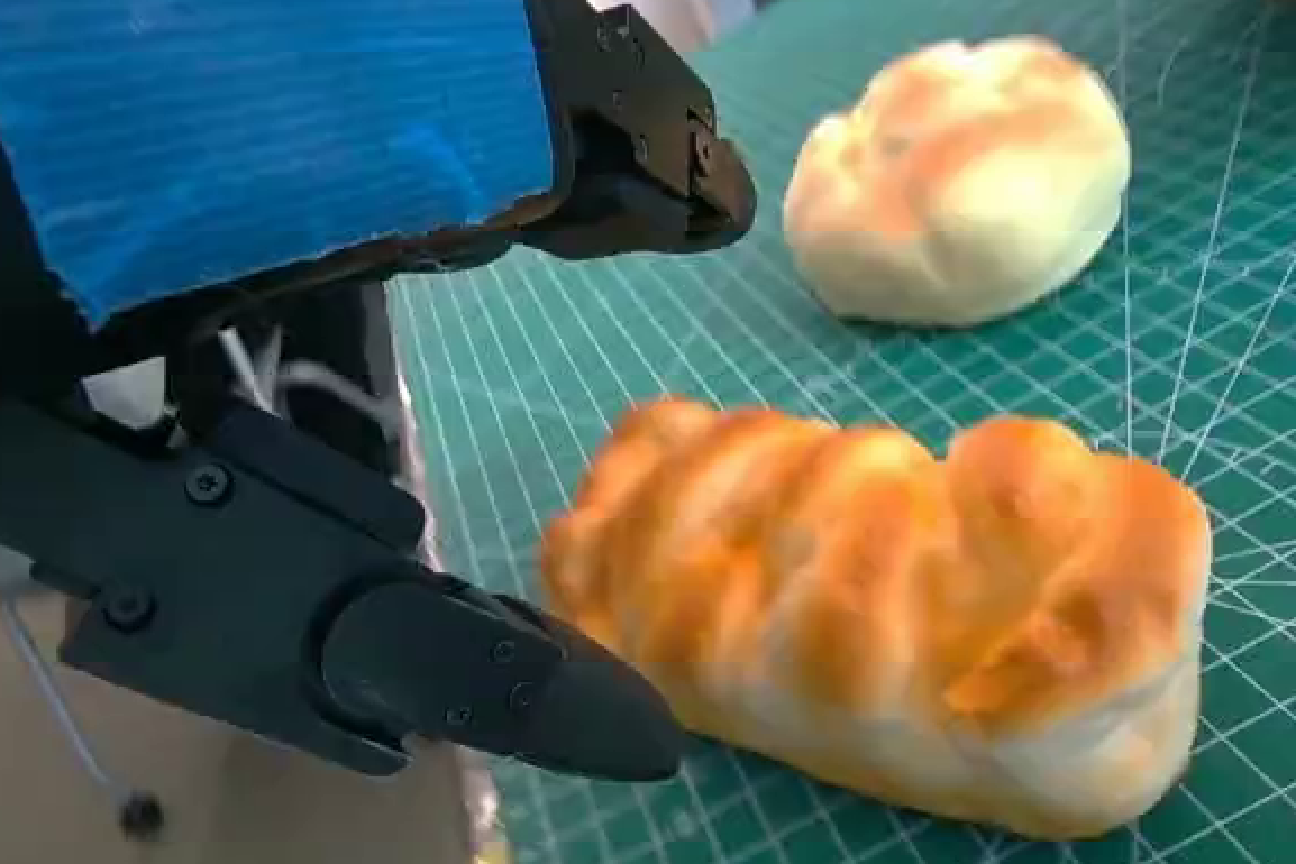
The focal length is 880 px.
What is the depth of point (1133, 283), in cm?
20.2
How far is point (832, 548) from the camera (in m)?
0.135
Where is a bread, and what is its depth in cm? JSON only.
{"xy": [960, 638], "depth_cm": 12.2}
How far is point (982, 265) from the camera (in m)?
0.200
